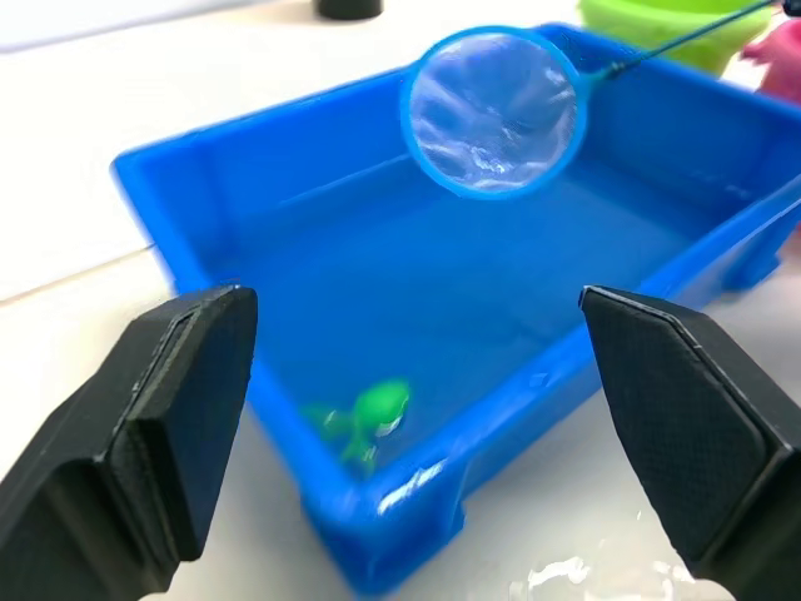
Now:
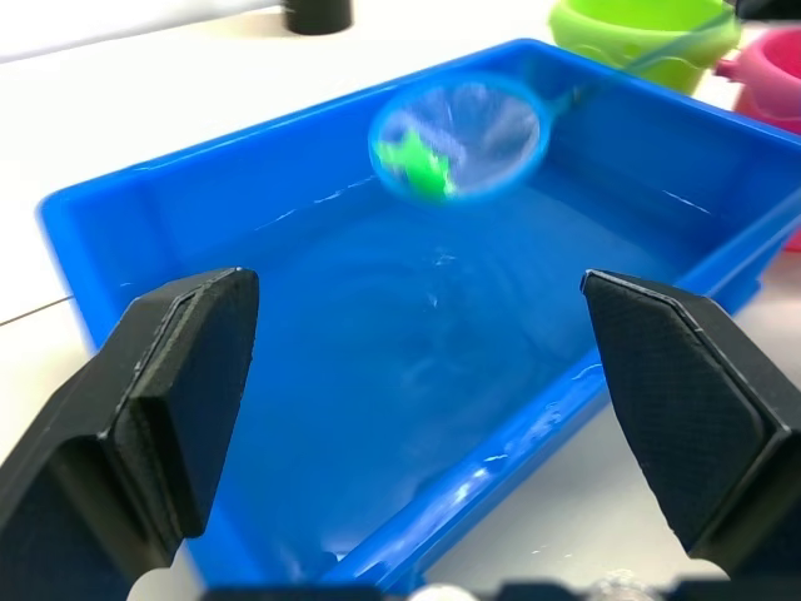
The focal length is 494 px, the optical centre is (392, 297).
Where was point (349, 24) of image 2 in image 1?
[379, 12]
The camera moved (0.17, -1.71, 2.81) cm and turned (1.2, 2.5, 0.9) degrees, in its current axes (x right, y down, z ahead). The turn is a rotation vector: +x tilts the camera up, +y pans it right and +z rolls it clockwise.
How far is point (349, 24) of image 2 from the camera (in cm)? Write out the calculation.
In image 1: (379, 12)
Lens distortion: small
Corrected for the turn = (379, 12) rotated by (-1.2, -2.5, -0.9) degrees = (353, 25)
Parallax in x = 353 - 349 = 4 px, too small to triangulate
Depth: about 55.4 cm
